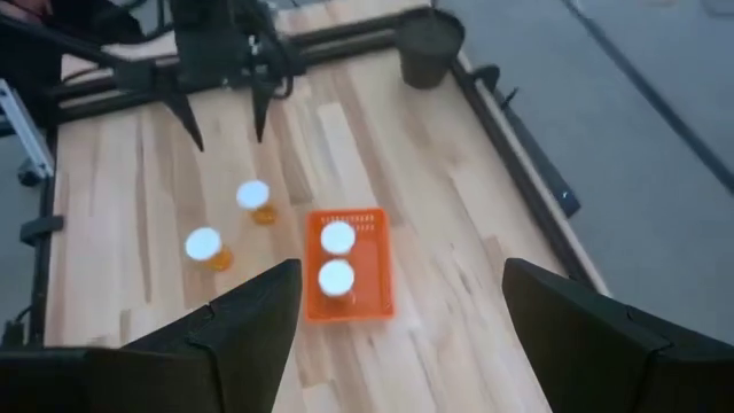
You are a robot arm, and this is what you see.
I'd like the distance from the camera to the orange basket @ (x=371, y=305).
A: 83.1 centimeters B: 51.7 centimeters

B: 51.7 centimeters

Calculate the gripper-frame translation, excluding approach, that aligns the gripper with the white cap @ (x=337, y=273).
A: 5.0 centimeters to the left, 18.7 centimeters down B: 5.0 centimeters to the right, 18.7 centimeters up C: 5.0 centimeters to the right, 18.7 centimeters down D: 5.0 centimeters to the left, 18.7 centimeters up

A: 5.0 centimeters to the left, 18.7 centimeters down

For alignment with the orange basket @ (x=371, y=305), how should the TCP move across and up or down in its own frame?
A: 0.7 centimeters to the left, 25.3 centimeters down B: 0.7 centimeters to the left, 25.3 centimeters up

A: 0.7 centimeters to the left, 25.3 centimeters down

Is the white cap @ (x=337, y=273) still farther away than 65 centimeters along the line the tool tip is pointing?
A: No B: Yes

A: No

